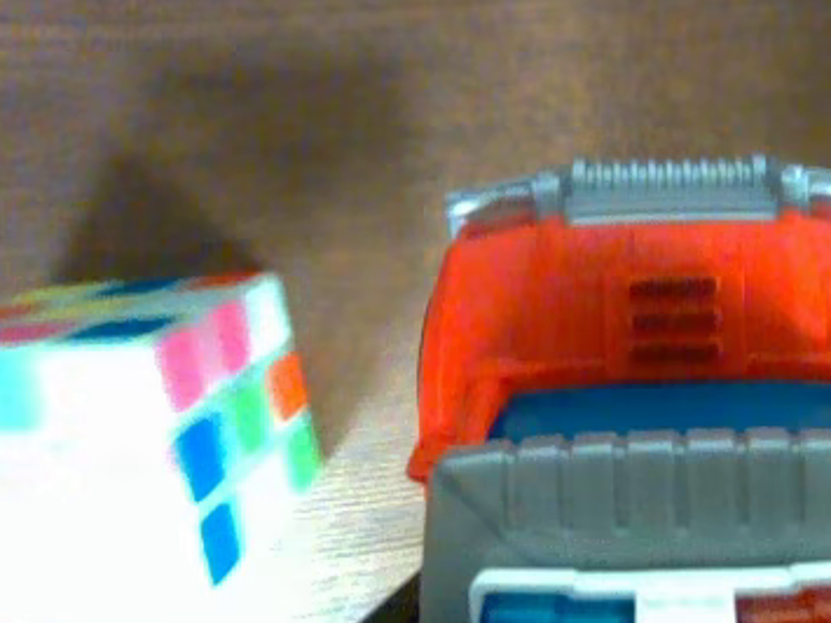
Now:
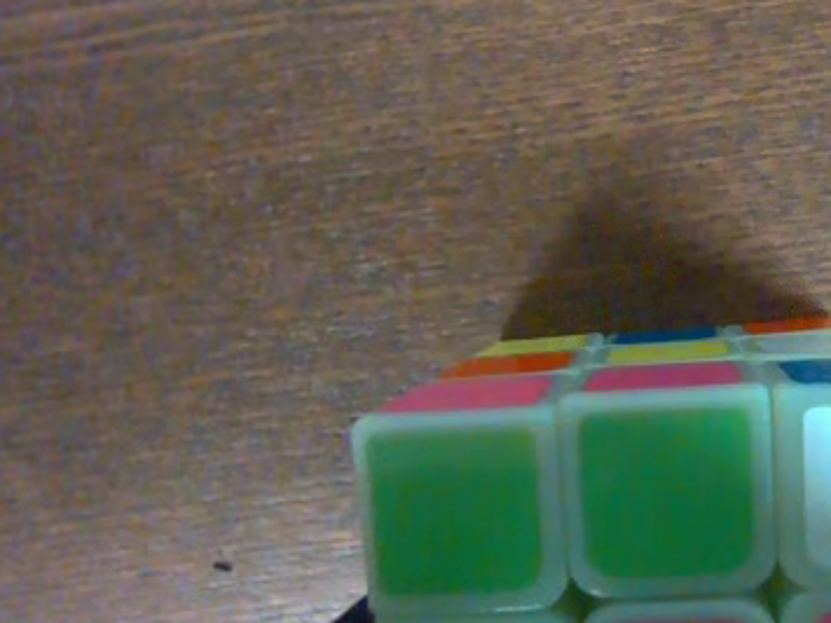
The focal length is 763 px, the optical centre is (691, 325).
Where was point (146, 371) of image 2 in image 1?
out of view
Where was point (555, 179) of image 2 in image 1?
[99, 181]
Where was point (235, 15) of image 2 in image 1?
out of view
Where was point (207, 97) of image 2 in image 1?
out of view
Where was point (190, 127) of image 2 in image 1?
out of view
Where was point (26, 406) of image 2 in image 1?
out of view
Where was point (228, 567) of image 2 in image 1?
out of view
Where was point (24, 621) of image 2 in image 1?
out of view
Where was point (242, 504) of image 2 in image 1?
out of view
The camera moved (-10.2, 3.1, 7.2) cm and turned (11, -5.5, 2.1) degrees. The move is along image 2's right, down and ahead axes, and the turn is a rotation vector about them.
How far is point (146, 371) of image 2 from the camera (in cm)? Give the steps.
Same point in image 1: out of view, so can't triangulate
Estimated depth ≈ 12.9 cm
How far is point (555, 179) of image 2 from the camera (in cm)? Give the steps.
Same point in image 1: (99, 181)
Lens distortion: too large to triangulate
Estimated depth ≈ 12.4 cm
